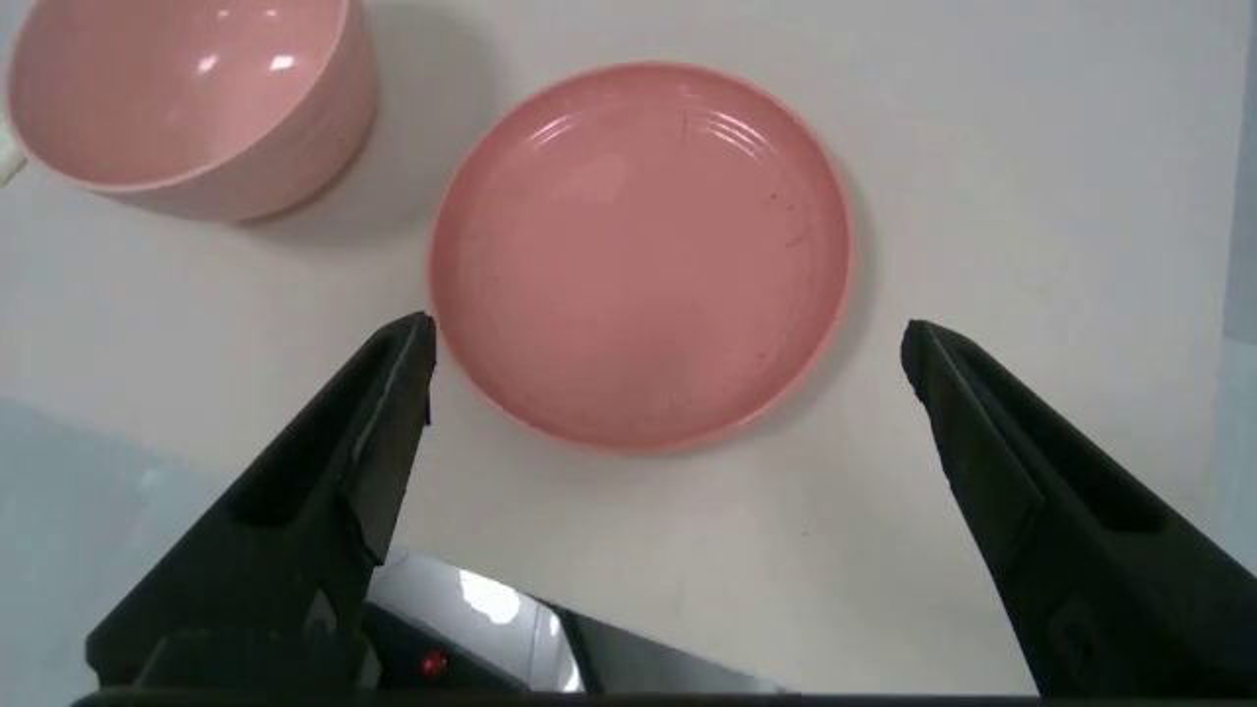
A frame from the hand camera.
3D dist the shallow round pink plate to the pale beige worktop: 7 inches
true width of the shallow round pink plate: 7 inches
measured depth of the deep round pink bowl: 13 inches
